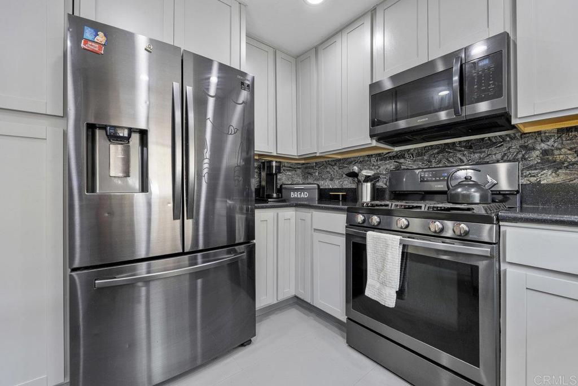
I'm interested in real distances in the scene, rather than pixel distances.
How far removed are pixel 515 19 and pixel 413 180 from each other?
3.50ft

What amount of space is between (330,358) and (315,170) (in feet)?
6.22

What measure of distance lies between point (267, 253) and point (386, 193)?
117 centimetres

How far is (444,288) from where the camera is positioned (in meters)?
1.25

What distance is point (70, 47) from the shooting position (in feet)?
3.62

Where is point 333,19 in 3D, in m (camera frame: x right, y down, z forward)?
(0.39, -1.50, 2.07)

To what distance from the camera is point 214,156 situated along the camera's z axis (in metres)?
1.50

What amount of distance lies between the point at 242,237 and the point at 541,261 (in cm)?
152

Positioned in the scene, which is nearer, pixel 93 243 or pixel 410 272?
pixel 93 243

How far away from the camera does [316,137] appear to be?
8.07ft

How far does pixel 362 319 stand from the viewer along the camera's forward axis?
5.31ft

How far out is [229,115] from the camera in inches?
61.9

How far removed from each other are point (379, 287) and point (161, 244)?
1300mm

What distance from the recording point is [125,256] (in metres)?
1.22

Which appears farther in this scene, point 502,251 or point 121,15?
point 121,15

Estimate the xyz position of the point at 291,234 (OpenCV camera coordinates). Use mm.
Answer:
(23, 384, 2193)

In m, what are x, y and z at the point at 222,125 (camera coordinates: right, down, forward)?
(-0.43, -0.44, 1.54)

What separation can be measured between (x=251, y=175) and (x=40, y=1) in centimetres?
136

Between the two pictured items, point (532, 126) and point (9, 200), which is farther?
point (532, 126)

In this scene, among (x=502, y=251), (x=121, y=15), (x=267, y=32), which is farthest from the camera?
(x=267, y=32)

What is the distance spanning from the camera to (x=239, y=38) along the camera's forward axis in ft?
6.12

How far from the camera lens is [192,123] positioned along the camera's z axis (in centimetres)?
139

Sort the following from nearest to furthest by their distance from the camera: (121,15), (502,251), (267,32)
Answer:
(502,251), (121,15), (267,32)
